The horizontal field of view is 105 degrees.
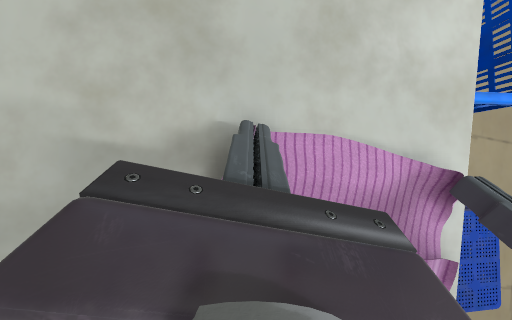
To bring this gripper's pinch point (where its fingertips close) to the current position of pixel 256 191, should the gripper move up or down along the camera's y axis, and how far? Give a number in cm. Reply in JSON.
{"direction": "down", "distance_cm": 3.6}

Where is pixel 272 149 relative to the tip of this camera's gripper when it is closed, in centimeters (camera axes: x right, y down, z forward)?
(1.5, 1.7, -4.8)

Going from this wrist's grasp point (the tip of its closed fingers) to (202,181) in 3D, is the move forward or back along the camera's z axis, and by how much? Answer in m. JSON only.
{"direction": "back", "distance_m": 0.112}

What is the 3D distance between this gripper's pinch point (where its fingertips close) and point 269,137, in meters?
0.032

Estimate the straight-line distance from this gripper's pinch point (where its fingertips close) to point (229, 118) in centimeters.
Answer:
4.1

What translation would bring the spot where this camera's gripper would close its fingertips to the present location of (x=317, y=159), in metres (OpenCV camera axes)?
(0.072, 0.023, 0.037)

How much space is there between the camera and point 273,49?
0.219m

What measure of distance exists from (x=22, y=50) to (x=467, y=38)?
1.640ft

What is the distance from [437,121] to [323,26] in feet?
0.600

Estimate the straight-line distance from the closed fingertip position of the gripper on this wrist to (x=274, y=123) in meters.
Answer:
0.043

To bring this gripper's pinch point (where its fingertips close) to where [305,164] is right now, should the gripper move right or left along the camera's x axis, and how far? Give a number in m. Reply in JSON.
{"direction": "right", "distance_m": 0.058}

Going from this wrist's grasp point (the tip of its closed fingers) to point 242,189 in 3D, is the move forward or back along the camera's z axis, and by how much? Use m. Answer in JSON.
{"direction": "back", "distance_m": 0.110}

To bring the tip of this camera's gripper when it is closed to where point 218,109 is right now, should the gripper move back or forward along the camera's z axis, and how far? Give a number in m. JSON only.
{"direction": "forward", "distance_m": 0.024}

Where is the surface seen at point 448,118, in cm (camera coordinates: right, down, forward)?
(24.2, -5.2, 24.8)

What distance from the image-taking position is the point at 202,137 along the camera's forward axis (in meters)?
0.205

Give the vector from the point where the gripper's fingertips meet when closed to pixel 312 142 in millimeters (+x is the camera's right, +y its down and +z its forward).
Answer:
(66, 5, 36)

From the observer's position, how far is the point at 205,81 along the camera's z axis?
207mm

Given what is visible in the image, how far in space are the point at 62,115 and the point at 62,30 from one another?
0.082 metres

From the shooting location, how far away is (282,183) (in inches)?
4.08

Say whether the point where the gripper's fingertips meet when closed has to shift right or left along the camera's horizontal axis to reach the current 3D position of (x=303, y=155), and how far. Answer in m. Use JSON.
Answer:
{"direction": "right", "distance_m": 0.056}
